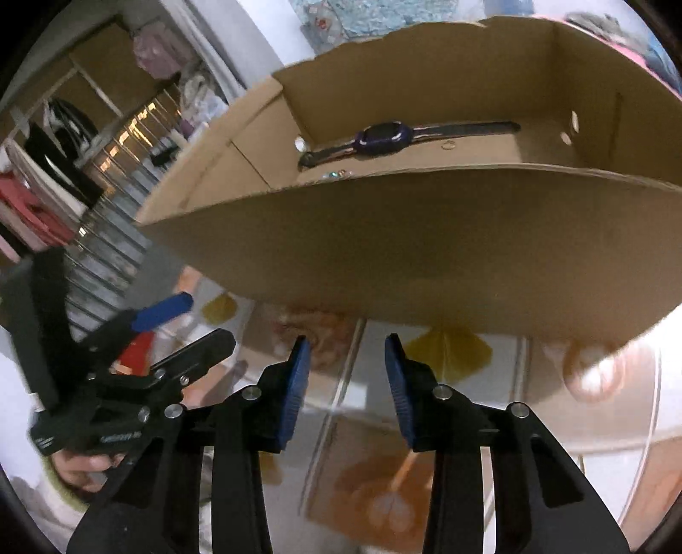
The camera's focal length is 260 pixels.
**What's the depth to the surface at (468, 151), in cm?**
approx. 17.6 cm

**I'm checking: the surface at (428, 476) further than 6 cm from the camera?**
yes

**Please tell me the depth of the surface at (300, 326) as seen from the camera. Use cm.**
approx. 16.5 cm

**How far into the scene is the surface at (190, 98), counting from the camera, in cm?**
approx. 127.9 cm

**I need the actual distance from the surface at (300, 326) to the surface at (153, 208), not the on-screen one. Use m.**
approx. 0.138 m

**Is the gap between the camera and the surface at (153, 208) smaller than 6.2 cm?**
no

